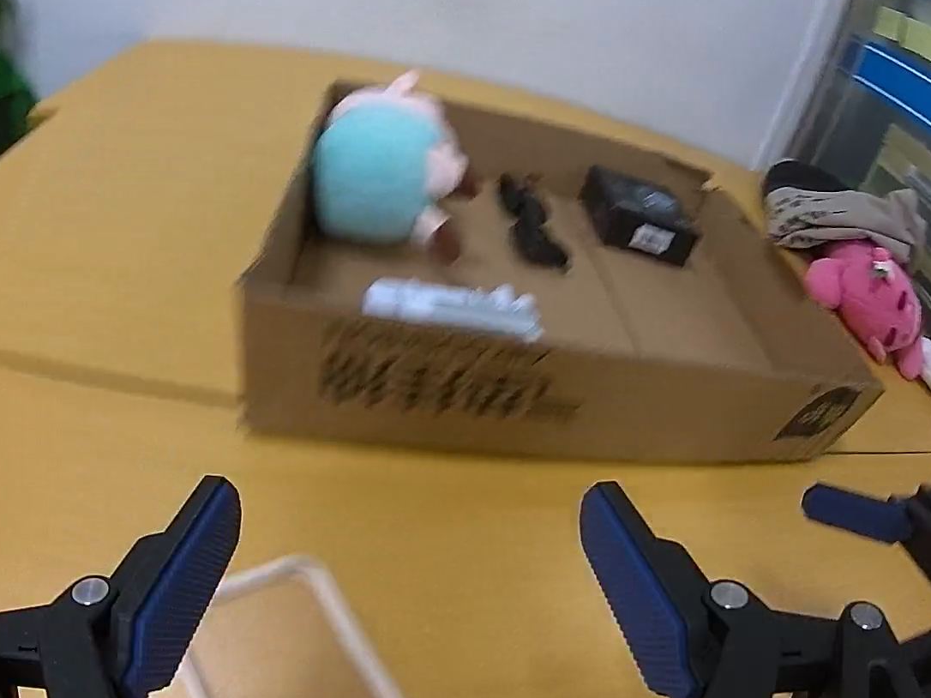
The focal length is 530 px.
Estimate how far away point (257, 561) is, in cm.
21.3
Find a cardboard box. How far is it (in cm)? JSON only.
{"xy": [542, 396], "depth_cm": 24.8}
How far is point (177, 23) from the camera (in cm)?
77.6
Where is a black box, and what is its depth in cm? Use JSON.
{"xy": [642, 218], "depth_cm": 44.7}
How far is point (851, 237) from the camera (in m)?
0.557
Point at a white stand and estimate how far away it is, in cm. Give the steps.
Location: (449, 301)
Edge pixels: (367, 289), (539, 318)
Span in pixels = √((539 − 367)² + (318 − 289)²) = 174 px
Physical span ≈ 11.1 cm
Depth = focal length × physical span / span in pixels = 530 × 11.1 / 174 = 33.8 cm
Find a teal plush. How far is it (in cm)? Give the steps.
Location: (375, 178)
Edge pixels: (313, 146), (468, 170)
Span in pixels = √((468 − 313)² + (170 − 146)²) = 157 px
Physical span ≈ 10.6 cm
Depth = focal length × physical span / span in pixels = 530 × 10.6 / 157 = 35.8 cm
